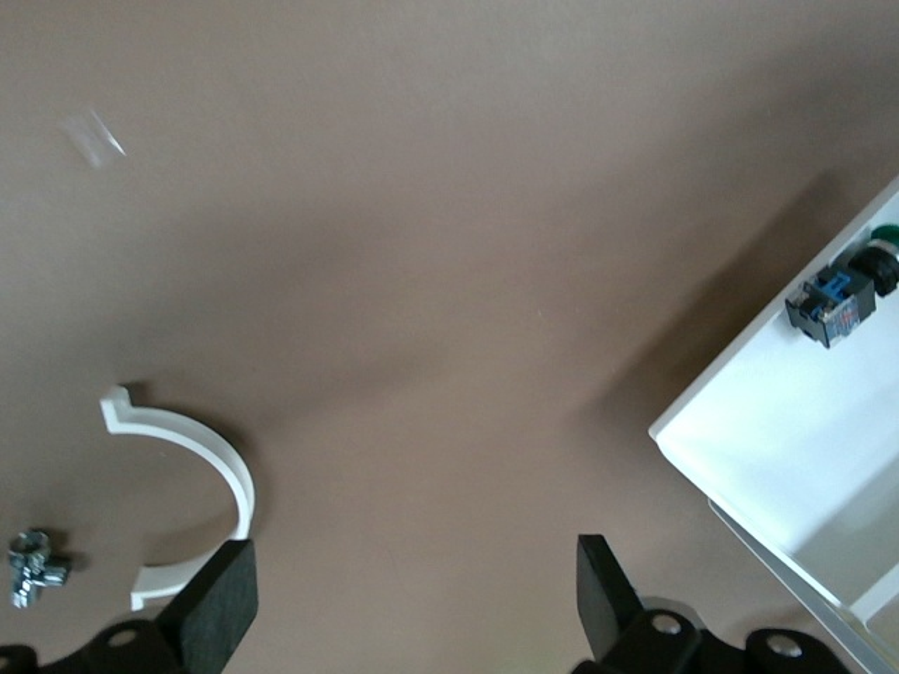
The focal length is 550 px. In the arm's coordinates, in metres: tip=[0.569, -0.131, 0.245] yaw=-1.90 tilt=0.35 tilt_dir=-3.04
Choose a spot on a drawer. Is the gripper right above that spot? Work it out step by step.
Drawer: at (802, 448)
Spot straight below the gripper: (386, 295)
Gap right in the image ~ 0.315 m
Gap up in the image ~ -0.128 m
Image right, in the arm's axes = (cos(yaw), sin(yaw)) = (cos(-1.90), sin(-1.90)) = (-0.323, -0.946)
Image up, in the arm's axes = (-sin(yaw), cos(yaw)) = (0.946, -0.323)
Move = gap right * image right + gap up * image up = 0.315 * (-0.323, -0.946) + (-0.128) * (0.946, -0.323) = (-0.223, -0.257) m
New position = tip + move = (0.569, -0.131) + (-0.223, -0.257) = (0.346, -0.388) m
Length of the move = sqrt((-0.223)**2 + (-0.257)**2) = 0.340 m
Lined up (within 0.02 m)? 0.340 >= 0.02, so no
